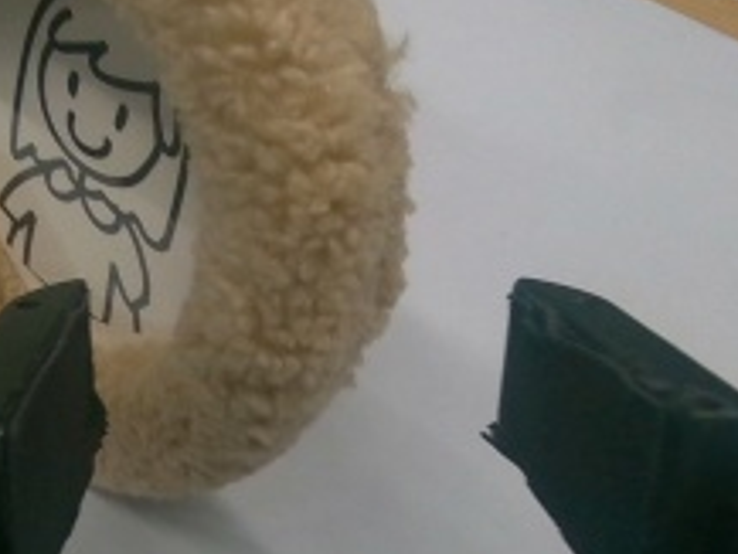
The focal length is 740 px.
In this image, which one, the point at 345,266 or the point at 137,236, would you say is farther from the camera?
the point at 137,236

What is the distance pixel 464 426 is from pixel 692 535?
12.3cm

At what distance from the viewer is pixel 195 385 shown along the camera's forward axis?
11.4 centimetres

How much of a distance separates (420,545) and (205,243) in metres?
0.101

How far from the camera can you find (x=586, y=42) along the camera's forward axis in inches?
13.81

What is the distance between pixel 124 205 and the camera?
0.135m

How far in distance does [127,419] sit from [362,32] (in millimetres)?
81

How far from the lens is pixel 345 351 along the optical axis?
110 millimetres

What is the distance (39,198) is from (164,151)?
38 millimetres

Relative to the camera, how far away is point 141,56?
12.0 cm

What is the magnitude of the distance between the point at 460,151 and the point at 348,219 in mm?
183

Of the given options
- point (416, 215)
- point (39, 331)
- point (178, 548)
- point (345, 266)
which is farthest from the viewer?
point (416, 215)

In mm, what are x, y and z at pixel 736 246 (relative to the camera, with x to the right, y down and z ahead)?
(124, -10, 281)

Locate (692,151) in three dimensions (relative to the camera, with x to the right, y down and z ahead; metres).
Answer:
(0.123, -0.049, 0.314)

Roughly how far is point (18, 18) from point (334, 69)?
70mm

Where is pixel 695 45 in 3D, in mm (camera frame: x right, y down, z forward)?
(148, -107, 374)

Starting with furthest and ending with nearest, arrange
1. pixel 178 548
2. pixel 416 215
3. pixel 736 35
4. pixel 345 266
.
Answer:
pixel 736 35 → pixel 416 215 → pixel 178 548 → pixel 345 266

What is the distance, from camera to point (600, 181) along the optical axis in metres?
0.285

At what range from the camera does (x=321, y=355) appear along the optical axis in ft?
0.350

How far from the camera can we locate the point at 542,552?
0.599ft

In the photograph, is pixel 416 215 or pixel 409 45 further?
pixel 409 45

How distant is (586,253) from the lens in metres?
0.257

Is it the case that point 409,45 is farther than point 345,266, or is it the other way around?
point 409,45
